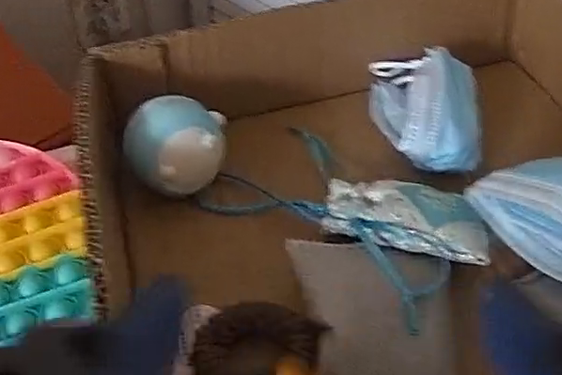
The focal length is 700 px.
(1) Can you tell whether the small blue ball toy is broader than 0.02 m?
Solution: yes
